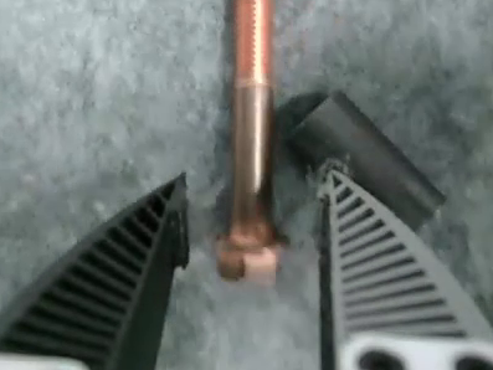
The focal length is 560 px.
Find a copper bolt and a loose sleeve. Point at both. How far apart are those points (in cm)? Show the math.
Copper bolt: pixel (252, 62), depth ≈ 13.0 cm
Loose sleeve: pixel (359, 150), depth ≈ 12.1 cm
Gap in the image plane ≈ 3.0 cm
Depth gap = 13.0 - 12.1 = 0.9 cm
Total distance = sqrt(gap in the image plane^2 + depth gap^2) = sqrt(3.0^2 + 0.9^2) = 3.1 cm
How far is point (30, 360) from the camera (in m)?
0.075
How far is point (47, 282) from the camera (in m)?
0.096
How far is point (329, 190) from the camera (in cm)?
11.2
